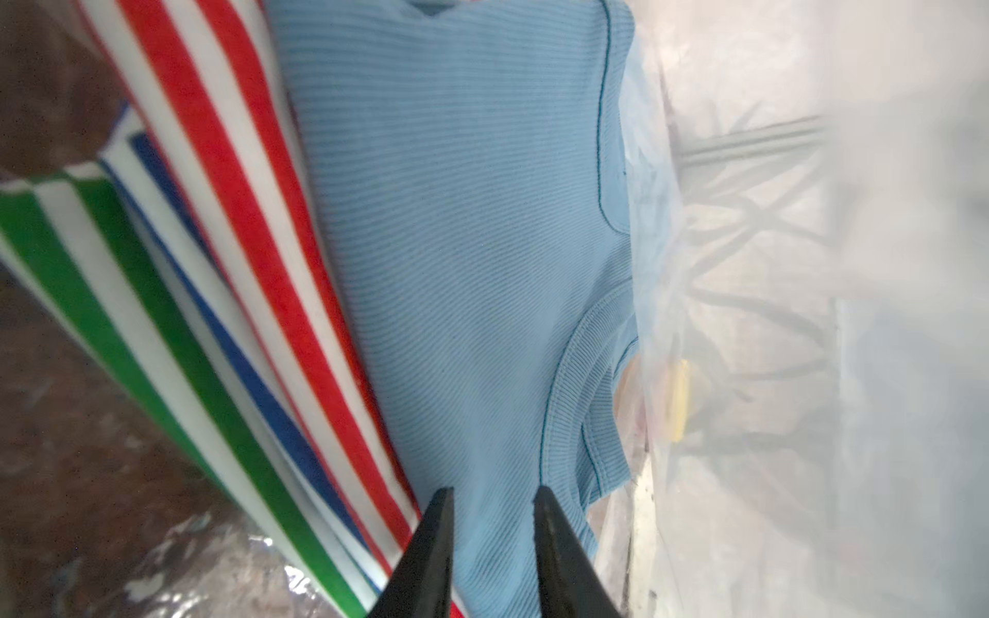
Q1. If the striped cloth located at (87, 267) were pushed sideways toward the image's nearest edge, would it go right or left?
A1. left

Q2. If the robot shifts sideways to the camera's right, does it go away from or toward the striped cloth located at (87, 267)?
A2. away from

